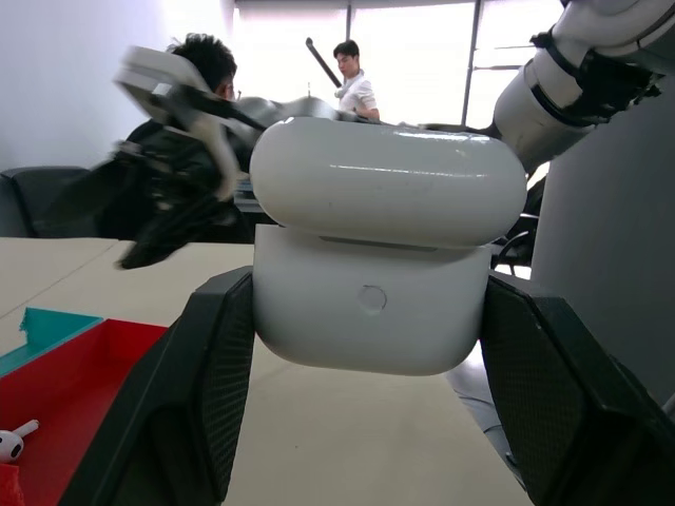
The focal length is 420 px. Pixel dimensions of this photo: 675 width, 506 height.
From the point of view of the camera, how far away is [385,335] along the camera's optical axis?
86 millimetres

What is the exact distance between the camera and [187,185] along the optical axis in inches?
10.53

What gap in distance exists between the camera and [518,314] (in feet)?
0.253

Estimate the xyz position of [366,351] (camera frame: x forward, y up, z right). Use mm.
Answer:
(88, -20, 6)

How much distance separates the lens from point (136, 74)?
0.227 metres

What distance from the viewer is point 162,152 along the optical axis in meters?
0.259

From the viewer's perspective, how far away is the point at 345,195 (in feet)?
0.249

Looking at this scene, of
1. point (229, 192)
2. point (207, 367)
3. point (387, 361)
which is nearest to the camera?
point (207, 367)

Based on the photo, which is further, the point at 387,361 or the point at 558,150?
the point at 558,150

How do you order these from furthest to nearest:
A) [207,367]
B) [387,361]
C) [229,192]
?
[229,192] > [387,361] > [207,367]

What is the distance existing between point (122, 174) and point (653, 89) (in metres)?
0.353

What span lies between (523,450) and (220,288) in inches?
2.52

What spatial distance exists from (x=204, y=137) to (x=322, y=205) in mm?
217

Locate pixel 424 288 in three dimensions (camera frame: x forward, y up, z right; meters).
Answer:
(0.085, -0.007, 0.018)

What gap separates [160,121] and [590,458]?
0.887 feet

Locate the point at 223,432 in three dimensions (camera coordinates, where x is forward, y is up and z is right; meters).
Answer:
(0.069, -0.030, -0.019)

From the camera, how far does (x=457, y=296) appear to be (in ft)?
0.278

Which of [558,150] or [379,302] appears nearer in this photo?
[379,302]

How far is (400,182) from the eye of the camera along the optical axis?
0.074m

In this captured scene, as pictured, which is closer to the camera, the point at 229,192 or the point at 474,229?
the point at 474,229

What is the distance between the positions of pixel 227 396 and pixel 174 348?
1.3 centimetres

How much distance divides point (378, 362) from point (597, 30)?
27.5cm

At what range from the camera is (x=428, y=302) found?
8.5 centimetres
